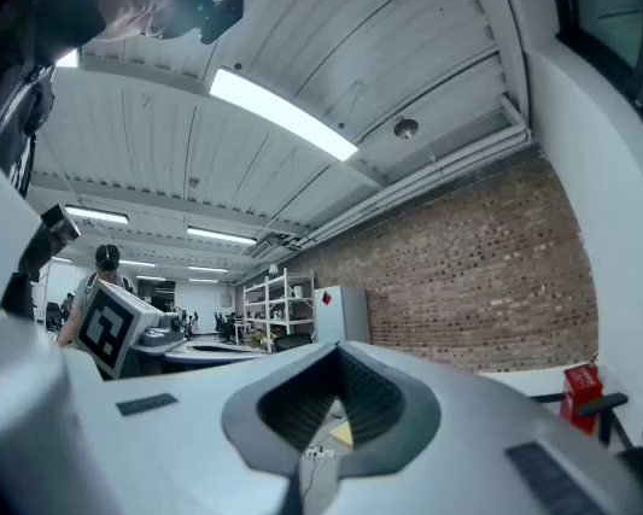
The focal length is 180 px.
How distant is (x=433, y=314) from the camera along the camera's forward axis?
1785mm

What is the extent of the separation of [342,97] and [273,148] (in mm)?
866

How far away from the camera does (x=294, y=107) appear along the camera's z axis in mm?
1008

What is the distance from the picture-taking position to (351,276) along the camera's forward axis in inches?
111.26

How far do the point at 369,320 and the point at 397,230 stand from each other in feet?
4.306

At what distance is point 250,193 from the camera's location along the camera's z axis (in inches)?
95.90

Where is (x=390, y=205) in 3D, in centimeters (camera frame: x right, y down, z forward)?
(91.7, -69.9, 227.2)

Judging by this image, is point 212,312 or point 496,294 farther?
point 212,312

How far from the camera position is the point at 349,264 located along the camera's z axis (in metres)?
2.888

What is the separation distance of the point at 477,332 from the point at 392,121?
227.0cm

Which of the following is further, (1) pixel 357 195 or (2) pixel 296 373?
(1) pixel 357 195

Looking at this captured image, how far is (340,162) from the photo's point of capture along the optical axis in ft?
5.650

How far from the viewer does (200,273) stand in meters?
5.017

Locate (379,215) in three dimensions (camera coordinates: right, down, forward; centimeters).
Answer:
(84.1, -61.9, 252.3)

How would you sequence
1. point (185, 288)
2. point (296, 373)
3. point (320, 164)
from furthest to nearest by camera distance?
point (185, 288) > point (320, 164) > point (296, 373)

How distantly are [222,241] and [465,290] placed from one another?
4492mm

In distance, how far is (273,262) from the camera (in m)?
4.834

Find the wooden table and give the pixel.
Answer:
[338,427]
